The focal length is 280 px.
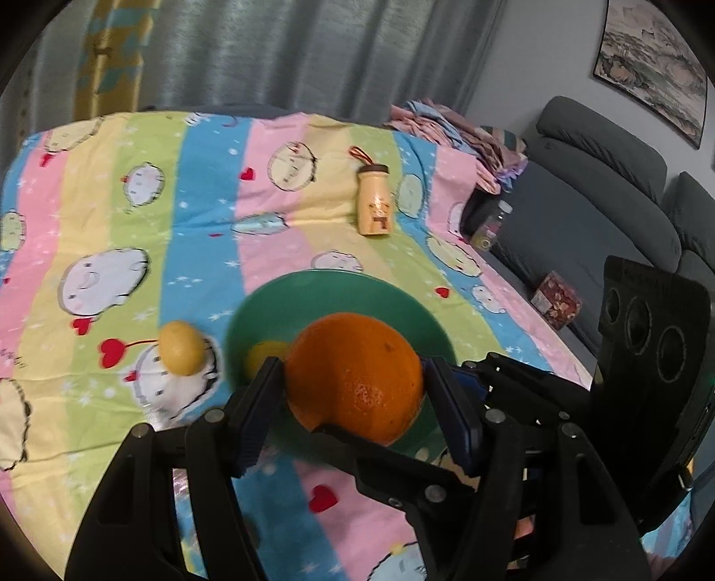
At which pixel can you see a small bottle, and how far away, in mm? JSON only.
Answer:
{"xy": [374, 199], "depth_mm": 502}

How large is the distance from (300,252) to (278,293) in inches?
6.90

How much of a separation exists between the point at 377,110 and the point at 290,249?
864 millimetres

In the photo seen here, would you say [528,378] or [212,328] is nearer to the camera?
[528,378]

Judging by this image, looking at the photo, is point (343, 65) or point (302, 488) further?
point (343, 65)

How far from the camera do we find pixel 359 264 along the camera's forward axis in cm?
45.3

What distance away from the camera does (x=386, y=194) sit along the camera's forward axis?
0.509 meters

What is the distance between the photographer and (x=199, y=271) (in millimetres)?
343

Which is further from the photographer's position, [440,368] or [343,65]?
[343,65]

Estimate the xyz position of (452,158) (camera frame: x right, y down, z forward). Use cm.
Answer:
(24.0, -34.4, 62.0)

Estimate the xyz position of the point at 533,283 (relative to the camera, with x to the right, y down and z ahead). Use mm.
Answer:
(482, -24, 647)

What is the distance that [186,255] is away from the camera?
35.9cm

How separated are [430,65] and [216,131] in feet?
3.469

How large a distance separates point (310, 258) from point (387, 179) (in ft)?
0.764

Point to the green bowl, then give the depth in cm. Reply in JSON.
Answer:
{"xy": [340, 279], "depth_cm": 30.6}

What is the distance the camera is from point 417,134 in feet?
2.097

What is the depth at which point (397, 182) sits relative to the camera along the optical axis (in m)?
0.583

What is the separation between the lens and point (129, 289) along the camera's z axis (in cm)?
27.4

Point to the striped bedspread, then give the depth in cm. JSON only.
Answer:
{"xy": [201, 179], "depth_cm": 38.6}

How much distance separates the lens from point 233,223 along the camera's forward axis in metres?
0.457
